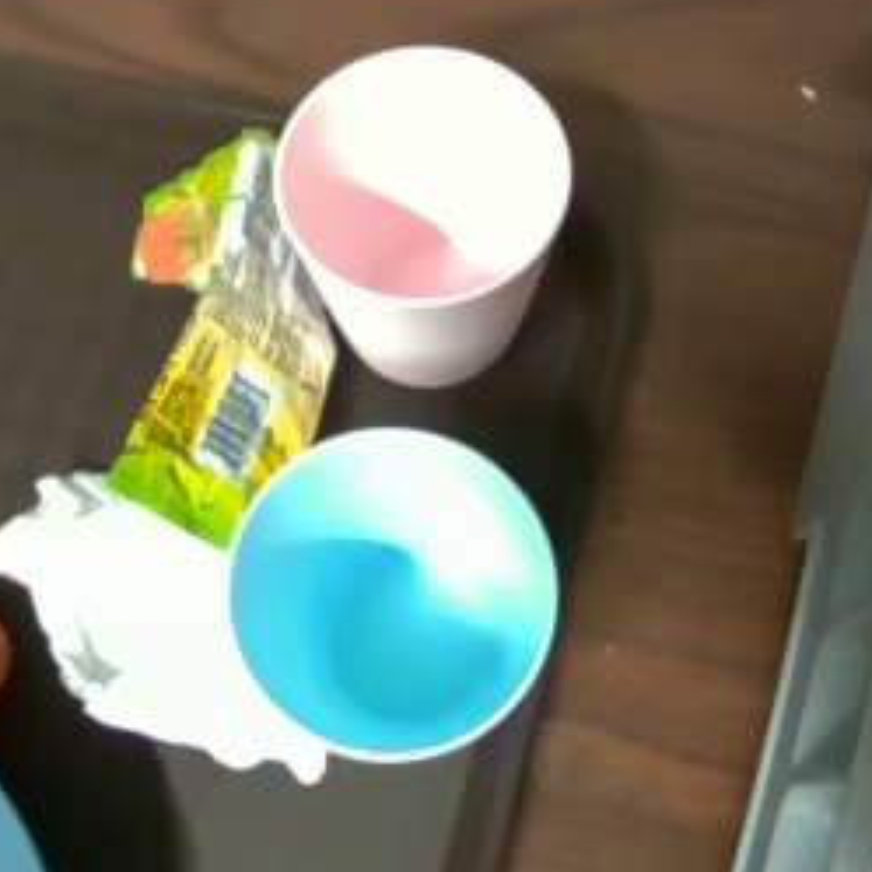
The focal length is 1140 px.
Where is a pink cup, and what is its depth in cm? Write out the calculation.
Pixel: (425, 141)
Edge pixels: (314, 274), (561, 135)
Span in pixels = √((561 − 314)² + (274 − 135)²) = 283 px
Real span ≈ 7.7 cm
Distance from the camera = focal length × real span / span in pixels = 1140 × 7.7 / 283 = 31.0 cm
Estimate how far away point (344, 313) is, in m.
0.31
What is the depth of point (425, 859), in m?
0.32
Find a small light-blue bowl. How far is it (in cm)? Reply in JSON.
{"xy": [393, 551], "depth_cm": 31.7}
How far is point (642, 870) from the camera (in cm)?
31.4
